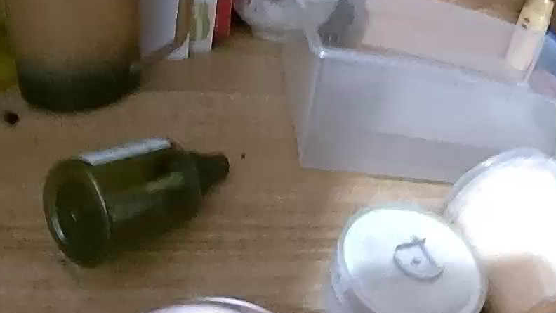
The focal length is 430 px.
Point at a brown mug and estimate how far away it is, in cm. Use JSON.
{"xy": [80, 13], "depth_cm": 22.4}
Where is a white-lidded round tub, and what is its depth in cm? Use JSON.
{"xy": [406, 270], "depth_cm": 14.9}
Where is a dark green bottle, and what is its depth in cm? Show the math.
Position in the image: (129, 200)
Edges: (123, 145), (152, 240)
Span in the image = √((152 − 123)² + (240 − 145)²) = 99 px
Actual span ≈ 3.9 cm
Depth = focal length × actual span ÷ span in the image = 430 × 3.9 ÷ 99 = 16.9 cm
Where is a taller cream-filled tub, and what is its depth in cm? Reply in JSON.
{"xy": [519, 231], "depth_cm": 13.9}
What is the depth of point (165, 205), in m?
0.169
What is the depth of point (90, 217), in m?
0.151
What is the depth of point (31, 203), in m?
0.201
